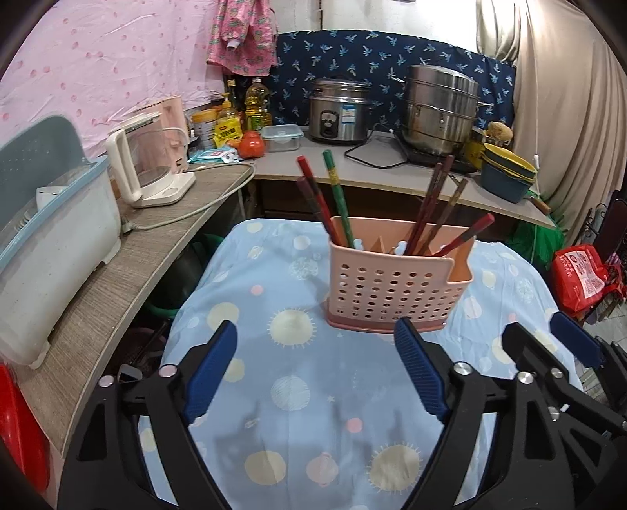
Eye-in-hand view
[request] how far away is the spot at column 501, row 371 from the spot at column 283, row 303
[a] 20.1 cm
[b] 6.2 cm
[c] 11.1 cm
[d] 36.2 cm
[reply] d
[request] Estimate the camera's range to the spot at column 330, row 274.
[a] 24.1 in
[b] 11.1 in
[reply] b
